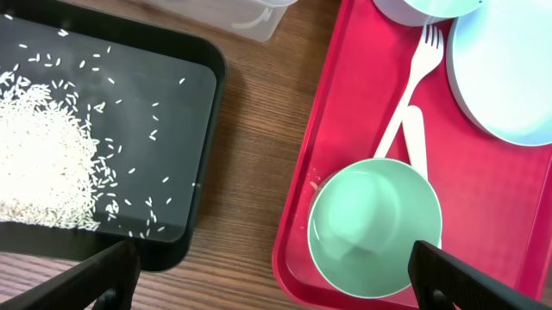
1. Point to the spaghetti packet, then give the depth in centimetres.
can't see any spaghetti packet
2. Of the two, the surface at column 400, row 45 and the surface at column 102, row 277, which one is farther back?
surface at column 400, row 45
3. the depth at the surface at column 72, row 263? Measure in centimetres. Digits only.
24.3
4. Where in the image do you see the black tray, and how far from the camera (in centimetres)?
column 203, row 155, 24.9 centimetres
